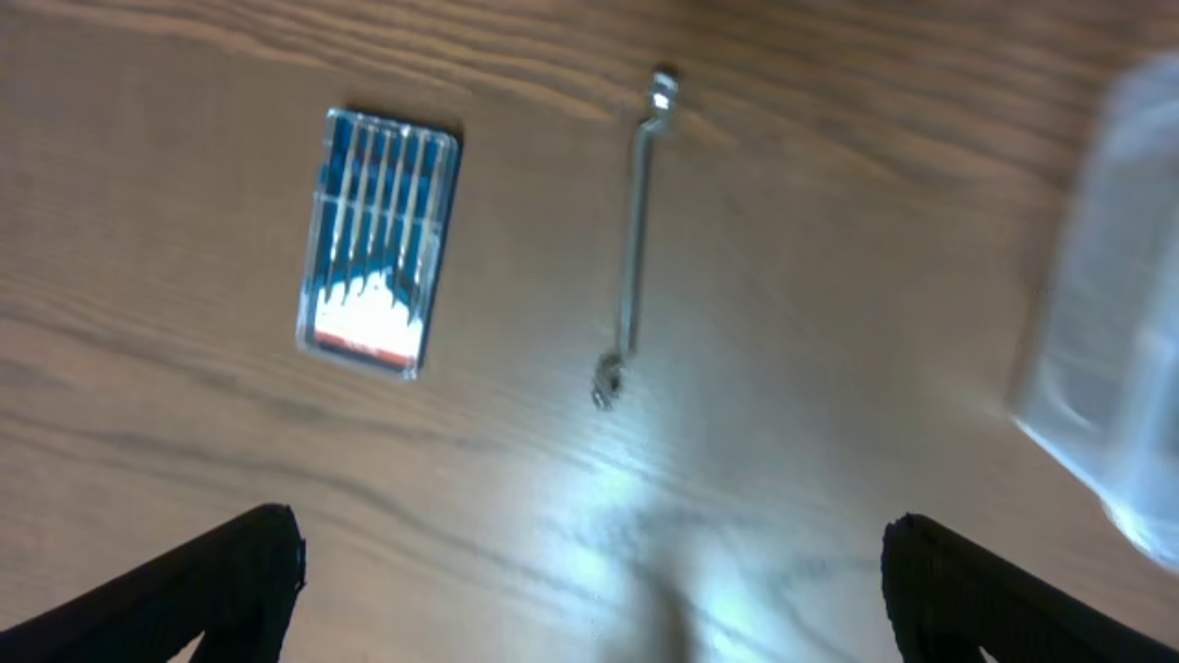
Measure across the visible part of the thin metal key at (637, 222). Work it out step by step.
Real span ≈ 17.1 cm
Opposite edges: (606, 408), (663, 70)
Apparent span = sqrt((663 - 606)^2 + (408 - 70)^2) = 343 px
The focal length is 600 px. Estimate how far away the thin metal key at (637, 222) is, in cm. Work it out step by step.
Distance = focal length * real span / apparent span = 600 * 17.1 / 343 = 29.9 cm
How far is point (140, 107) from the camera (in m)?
0.34
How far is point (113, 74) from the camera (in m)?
0.34
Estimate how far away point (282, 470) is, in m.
0.36
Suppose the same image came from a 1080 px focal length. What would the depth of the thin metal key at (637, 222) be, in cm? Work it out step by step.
Distance = focal length * real span / apparent span = 1080 * 17.1 / 343 = 53.8 cm
